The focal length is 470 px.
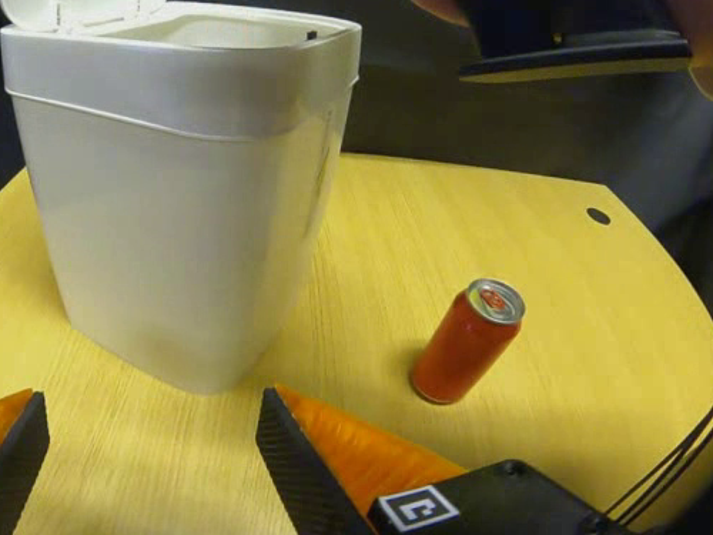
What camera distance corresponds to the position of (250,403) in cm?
33.9

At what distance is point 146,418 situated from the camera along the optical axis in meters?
0.297

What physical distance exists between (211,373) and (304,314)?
13.9 cm

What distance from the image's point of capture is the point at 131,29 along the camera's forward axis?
267 millimetres

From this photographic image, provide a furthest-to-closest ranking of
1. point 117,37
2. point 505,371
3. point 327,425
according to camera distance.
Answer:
1. point 505,371
2. point 117,37
3. point 327,425

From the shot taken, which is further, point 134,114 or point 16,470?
point 134,114

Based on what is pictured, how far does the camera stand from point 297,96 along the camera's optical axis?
0.200 metres

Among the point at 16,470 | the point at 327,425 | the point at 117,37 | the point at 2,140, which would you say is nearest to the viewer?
the point at 16,470

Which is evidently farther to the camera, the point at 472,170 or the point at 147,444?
the point at 472,170

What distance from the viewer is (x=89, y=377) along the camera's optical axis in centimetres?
30.5

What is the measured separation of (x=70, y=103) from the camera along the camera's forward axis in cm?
18.8

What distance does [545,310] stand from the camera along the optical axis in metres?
0.535

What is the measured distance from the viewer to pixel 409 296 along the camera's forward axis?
0.498m

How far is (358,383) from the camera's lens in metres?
0.388

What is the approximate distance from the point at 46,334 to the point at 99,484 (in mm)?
162

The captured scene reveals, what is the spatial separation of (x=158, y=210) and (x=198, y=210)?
0.082 ft

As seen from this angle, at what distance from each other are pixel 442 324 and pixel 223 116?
259 millimetres

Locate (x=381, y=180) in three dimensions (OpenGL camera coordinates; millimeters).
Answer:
(43, 146, -692)

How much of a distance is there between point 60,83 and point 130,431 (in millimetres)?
272

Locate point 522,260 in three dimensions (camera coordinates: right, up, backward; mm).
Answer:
(235, 4, -607)

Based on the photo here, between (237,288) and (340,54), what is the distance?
0.168 meters

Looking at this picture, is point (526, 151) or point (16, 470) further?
point (526, 151)

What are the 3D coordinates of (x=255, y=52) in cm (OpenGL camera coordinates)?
(-3.5, 10.1, -16.7)
